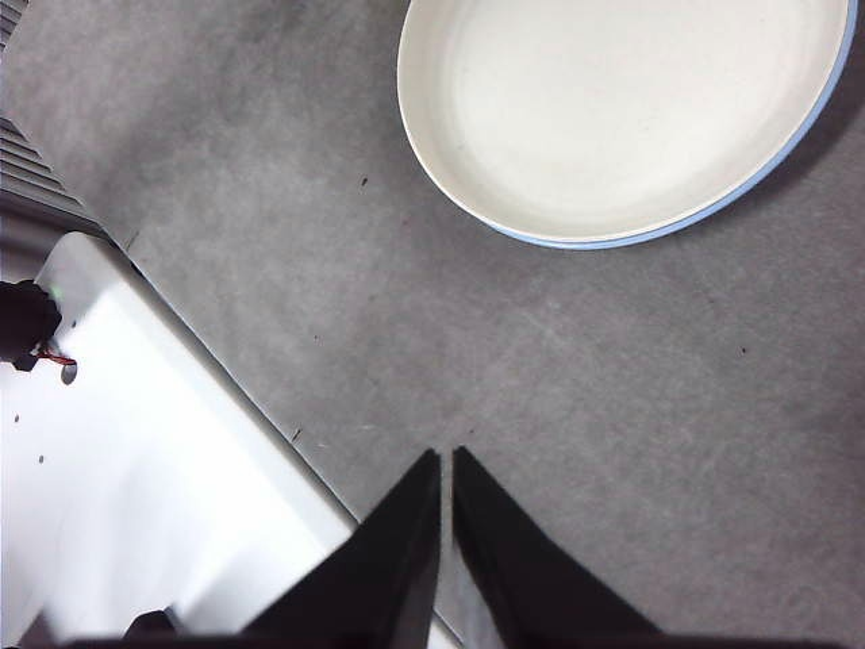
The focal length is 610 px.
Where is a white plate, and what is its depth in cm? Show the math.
Position in the image: (577, 122)
Endpoints: (404, 123), (811, 123)
Size in pixels = 811 - 404 = 407 px
True size ≈ 19.0 cm
Distance = focal length × true size / size in pixels = 610 × 19.0 / 407 = 28.5 cm
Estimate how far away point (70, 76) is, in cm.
54.4
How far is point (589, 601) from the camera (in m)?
0.072
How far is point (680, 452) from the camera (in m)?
0.264
